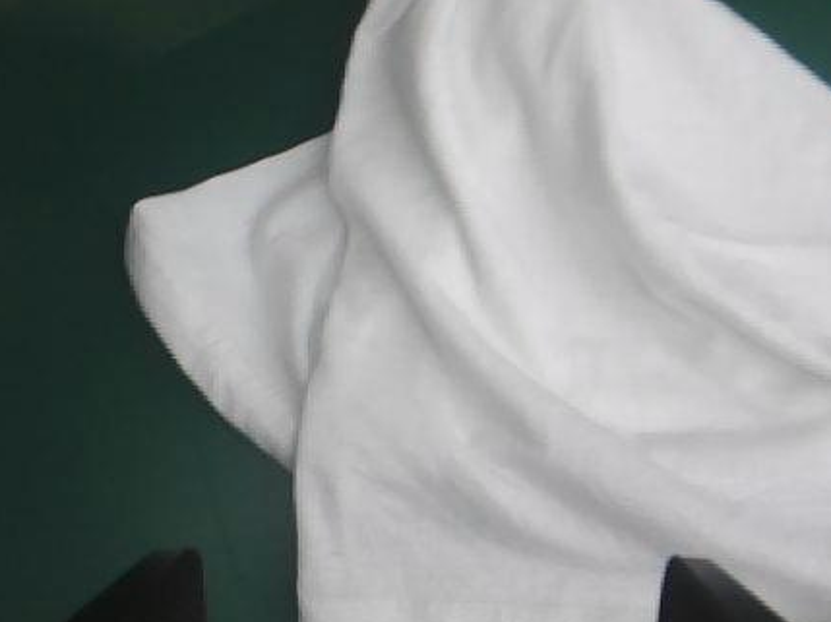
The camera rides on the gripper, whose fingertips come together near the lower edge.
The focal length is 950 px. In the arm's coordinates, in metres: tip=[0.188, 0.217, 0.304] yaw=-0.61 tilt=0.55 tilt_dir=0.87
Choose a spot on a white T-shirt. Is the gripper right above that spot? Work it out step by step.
White T-shirt: at (603, 303)
Spot straight below the gripper: (388, 574)
Offset right in the image ≈ 0.076 m
Offset up in the image ≈ 0.098 m
Image right, in the arm's axes = (cos(yaw), sin(yaw)) = (cos(-0.61), sin(-0.61)) = (0.820, -0.573)
Image up, in the arm's axes = (-sin(yaw), cos(yaw)) = (0.573, 0.820)
Move = offset right × image right + offset up × image up = 0.076 × (0.820, -0.573) + 0.098 × (0.573, 0.820) = (0.118, 0.037) m
New position = tip + move = (0.188, 0.217) + (0.118, 0.037) = (0.306, 0.254) m
Length of the move = √(0.118² + 0.037²) = 0.124 m
Lined up (within 0.02 m)? 0.124 ≥ 0.02, so no
